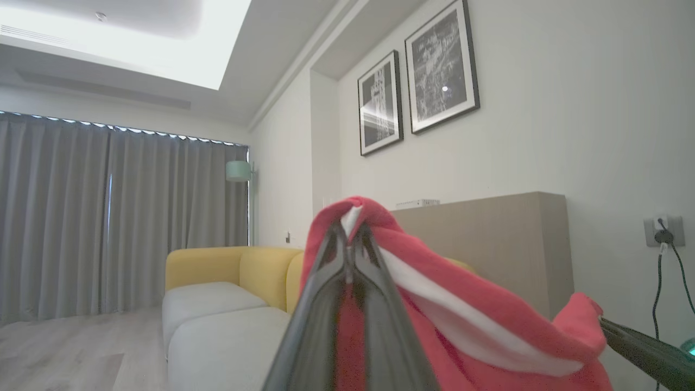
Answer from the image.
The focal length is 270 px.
distance camera the surface at (359, 140)
A: 1.04 m B: 2.09 m
Answer:
B
How far is the surface at (109, 123) from me, looking through this camera?
A: 2.90 m B: 25.54 m C: 12.37 m D: 5.99 m
Answer:
A
Is it the surface at (124, 343) or the surface at (166, 78) that's closer to the camera?
A: the surface at (124, 343) B: the surface at (166, 78)
Answer:
A
Which is nearer to us in this shot, the surface at (294, 277) or the surface at (56, 294)?
A: the surface at (56, 294) B: the surface at (294, 277)
Answer:
B
Please report the distance between the lens and the surface at (137, 246).
A: 2.93 m B: 5.07 m C: 8.75 m
Answer:
A
Tell me how far it is between the surface at (56, 294) and the surface at (166, 78).
A: 0.39 m B: 1.33 m C: 2.45 m D: 0.72 m
Answer:
C
